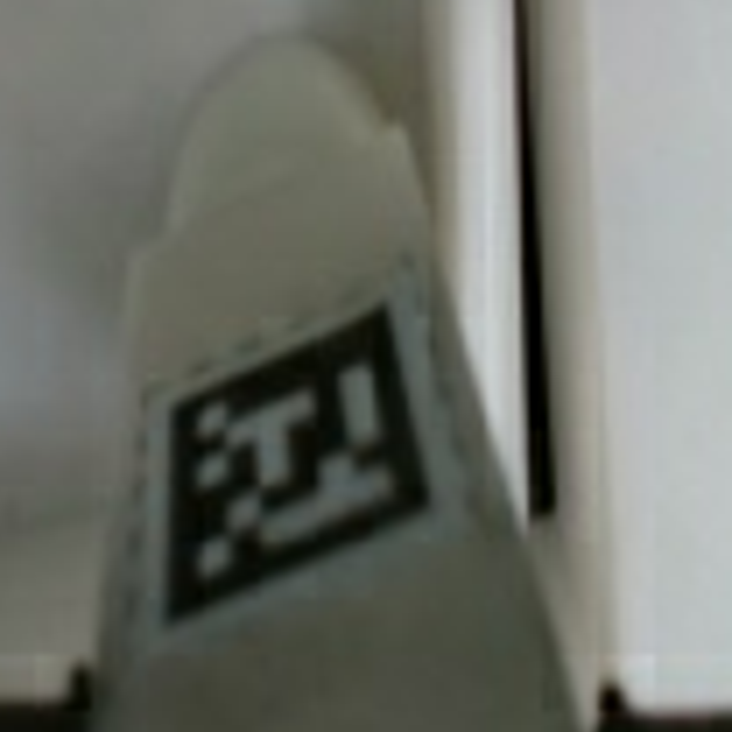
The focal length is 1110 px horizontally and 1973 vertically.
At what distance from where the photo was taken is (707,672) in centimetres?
14.0

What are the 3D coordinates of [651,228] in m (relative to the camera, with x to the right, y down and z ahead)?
(0.031, -0.009, 0.125)

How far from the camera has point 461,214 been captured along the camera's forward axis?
0.441 feet

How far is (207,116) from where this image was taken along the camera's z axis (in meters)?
0.140

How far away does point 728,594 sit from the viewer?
0.452 ft

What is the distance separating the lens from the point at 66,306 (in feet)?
0.481

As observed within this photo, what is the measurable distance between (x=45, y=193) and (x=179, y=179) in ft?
0.059

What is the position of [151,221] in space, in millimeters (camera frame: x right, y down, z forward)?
(-28, -11, 145)

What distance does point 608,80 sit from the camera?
4.74 inches

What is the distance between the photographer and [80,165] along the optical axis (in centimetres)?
14.3

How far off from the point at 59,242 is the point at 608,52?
0.072 meters

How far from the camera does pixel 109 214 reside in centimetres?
14.5

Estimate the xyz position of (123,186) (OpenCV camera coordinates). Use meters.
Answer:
(-0.032, -0.013, 0.144)

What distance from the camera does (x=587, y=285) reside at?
12.8 centimetres
